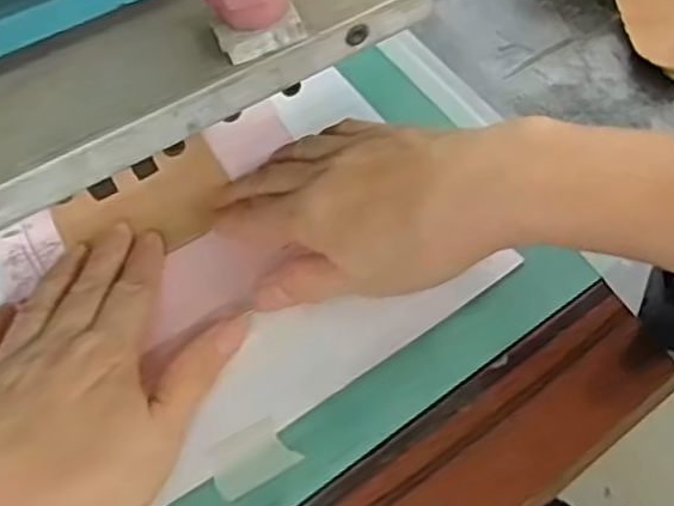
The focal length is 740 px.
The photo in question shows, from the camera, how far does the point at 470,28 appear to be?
1.474 feet

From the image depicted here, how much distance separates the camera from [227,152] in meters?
0.426

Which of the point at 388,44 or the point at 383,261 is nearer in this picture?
the point at 383,261

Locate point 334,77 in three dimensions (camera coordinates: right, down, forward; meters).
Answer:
(-0.001, -0.106, 0.444)

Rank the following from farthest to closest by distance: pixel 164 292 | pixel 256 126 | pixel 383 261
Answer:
1. pixel 256 126
2. pixel 164 292
3. pixel 383 261

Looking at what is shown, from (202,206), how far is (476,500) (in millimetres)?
201

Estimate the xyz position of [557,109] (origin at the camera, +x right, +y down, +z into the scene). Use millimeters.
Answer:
(123, -80, 398)

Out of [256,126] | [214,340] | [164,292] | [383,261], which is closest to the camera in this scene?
[383,261]

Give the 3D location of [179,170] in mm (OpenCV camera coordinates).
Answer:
(-81, -47, 428)

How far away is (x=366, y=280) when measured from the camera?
312mm

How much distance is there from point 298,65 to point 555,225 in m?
0.130

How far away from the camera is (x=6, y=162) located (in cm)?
29.8

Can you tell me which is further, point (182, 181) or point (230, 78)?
point (182, 181)

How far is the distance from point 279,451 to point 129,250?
126mm

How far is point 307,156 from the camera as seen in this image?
358mm

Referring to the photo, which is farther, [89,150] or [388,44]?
[388,44]

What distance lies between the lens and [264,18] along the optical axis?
296mm

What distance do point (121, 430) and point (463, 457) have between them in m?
0.128

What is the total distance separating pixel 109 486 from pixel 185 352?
63mm

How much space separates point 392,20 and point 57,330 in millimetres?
186

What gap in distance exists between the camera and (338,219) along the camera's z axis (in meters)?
0.310

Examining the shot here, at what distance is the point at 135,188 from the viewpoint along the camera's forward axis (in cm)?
42.8

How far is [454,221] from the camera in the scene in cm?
28.0
